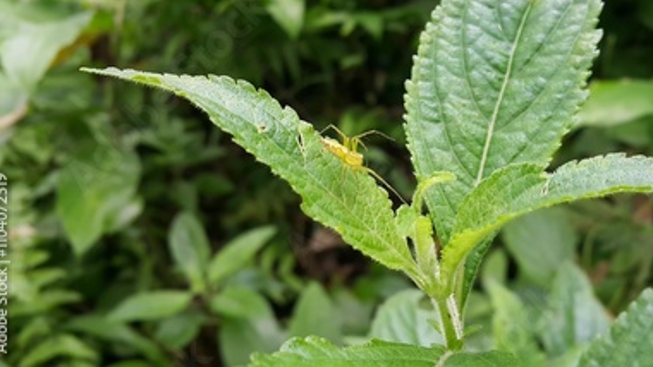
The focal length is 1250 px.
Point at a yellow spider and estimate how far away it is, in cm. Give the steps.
Position in the image: (353, 153)
Endpoints: (325, 129), (404, 201)
Span in pixels = sqrt((404 - 325)^2 + (201 - 129)^2) = 107 px
Real span ≈ 1.9 cm
Depth = focal length * real span / span in pixels = 1250 * 1.9 / 107 = 22.2 cm
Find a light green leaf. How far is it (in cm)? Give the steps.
Position in the image: (296, 162)
Endpoints: (86, 69), (413, 261)
Span in pixels = sqrt((413 - 86)^2 + (261 - 69)^2) = 379 px
Real span ≈ 6.6 cm
Depth = focal length * real span / span in pixels = 1250 * 6.6 / 379 = 21.8 cm
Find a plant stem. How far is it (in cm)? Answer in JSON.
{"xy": [451, 321], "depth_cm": 22.5}
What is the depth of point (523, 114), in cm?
23.6
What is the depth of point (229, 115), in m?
0.211
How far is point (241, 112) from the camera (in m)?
0.213
